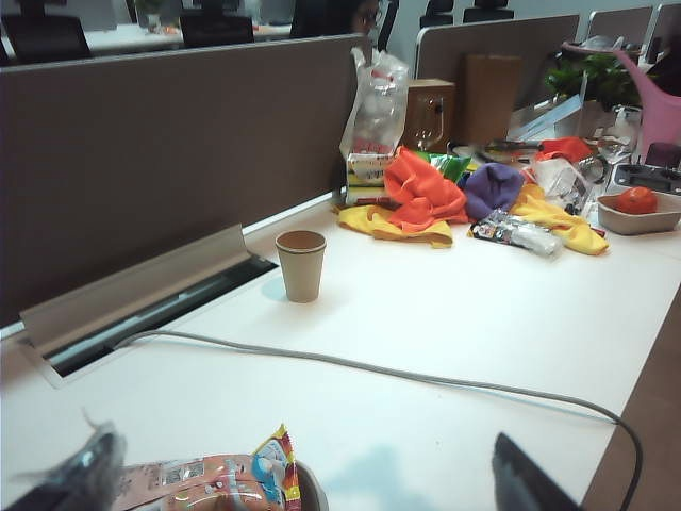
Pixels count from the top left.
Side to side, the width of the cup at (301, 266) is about 7 cm.
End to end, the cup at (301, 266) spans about 11 cm.
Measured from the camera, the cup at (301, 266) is 73 cm away.
